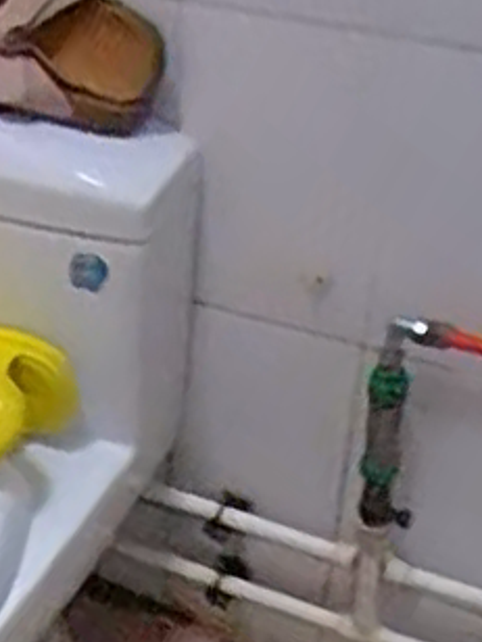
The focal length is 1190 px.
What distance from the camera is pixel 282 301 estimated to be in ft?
3.71

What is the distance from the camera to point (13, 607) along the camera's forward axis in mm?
1164

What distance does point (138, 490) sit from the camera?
128.1cm

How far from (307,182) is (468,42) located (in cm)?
16.9

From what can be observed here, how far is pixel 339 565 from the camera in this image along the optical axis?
121.8 centimetres

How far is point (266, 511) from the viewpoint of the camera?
47.95 inches

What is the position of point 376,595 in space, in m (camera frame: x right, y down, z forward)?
(0.140, 0.283, 1.226)

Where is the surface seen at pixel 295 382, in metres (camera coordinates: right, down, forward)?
(0.051, 0.060, 1.154)

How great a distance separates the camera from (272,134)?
109.5 cm

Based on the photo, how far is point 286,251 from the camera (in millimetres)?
1109

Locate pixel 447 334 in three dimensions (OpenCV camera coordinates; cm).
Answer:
(17.5, 1.3, 104.3)

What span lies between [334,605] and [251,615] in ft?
0.45

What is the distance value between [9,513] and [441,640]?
0.48 meters

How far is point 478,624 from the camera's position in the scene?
3.933 feet

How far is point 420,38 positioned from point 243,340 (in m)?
0.32

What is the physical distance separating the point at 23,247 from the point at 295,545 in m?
0.41

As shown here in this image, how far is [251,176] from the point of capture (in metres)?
1.11

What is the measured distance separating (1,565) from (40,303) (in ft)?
0.86
